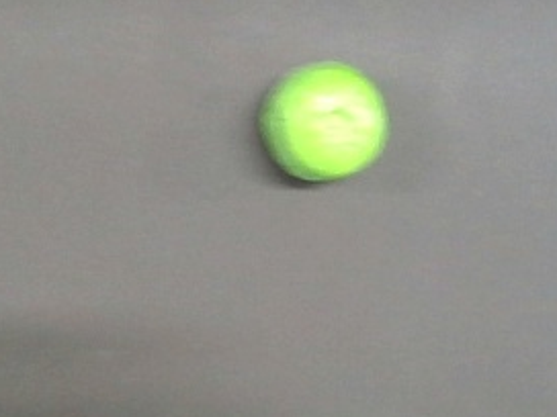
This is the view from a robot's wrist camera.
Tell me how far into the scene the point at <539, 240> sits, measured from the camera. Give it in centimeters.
Close to 57.0 centimeters.

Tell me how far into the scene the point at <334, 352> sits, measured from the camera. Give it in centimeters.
Close to 55.8 centimeters.

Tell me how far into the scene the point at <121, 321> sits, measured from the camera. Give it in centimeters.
Close to 53.5 centimeters.

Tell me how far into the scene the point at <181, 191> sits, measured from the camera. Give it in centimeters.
Close to 53.2 centimeters.

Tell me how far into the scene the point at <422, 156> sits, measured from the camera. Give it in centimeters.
Close to 55.2 centimeters.

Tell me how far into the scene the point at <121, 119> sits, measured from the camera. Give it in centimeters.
Close to 52.1 centimeters.

